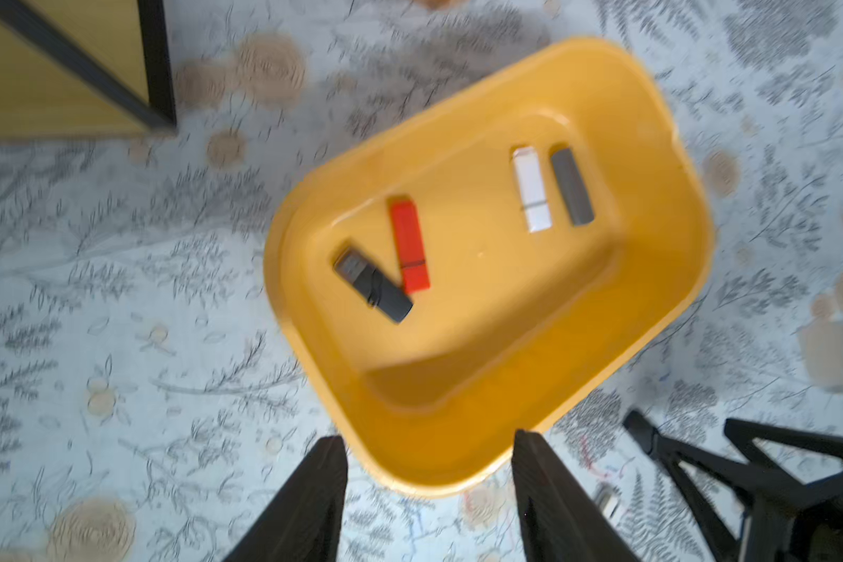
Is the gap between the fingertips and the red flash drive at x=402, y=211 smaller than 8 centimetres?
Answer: No.
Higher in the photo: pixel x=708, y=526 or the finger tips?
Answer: The finger tips.
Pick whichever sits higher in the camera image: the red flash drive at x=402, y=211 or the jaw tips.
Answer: The red flash drive at x=402, y=211.
